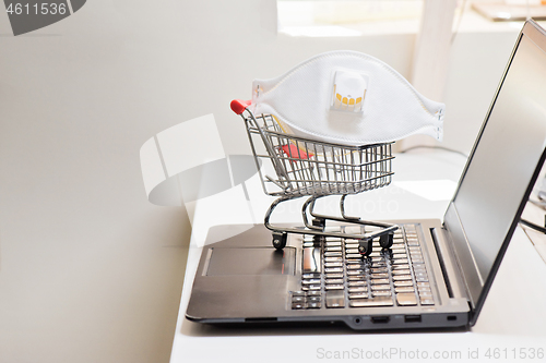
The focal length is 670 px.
How far would I have to move to get from the laptop keyboard at <361, 274> to the white face mask at <347, 101> in a straight line (inches)? A rough figure will do. Answer: 7 in
The white face mask at <347, 101> — real length (inches)? A rough figure will do. Answer: 7 in
From where this photo was taken, how far away is the laptop keyboard at <361, 274> (inches)? A rough figure will do. Answer: 26 in
What is the depth value of the white face mask at <347, 101> (inches)? A rough figure will do. Answer: 24 in
